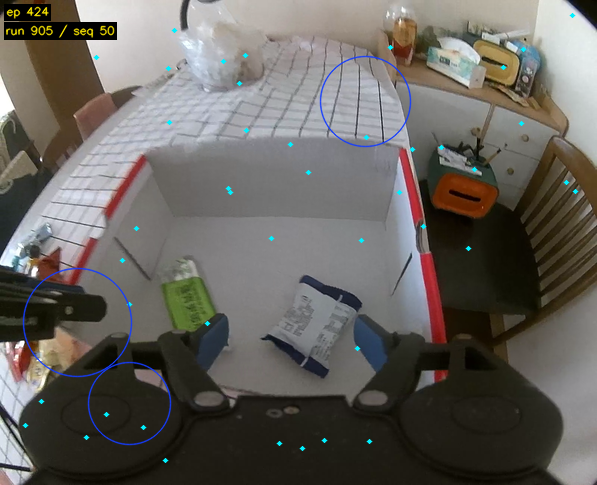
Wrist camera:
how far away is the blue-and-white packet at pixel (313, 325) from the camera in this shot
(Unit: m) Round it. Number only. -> 0.24
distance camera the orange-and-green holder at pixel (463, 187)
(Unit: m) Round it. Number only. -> 0.61
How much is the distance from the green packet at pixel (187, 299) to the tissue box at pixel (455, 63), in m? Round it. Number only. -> 0.83
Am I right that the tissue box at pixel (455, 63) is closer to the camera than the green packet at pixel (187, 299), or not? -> No.
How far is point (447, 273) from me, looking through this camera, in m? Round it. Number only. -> 0.62
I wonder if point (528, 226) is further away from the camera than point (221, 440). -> Yes.
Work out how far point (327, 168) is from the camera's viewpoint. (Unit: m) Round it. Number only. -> 0.27
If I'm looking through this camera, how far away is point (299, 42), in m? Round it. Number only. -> 0.72
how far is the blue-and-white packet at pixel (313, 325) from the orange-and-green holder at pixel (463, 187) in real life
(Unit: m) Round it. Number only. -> 0.61
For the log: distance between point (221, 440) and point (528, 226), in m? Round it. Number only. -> 1.03
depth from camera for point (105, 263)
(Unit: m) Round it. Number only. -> 0.22
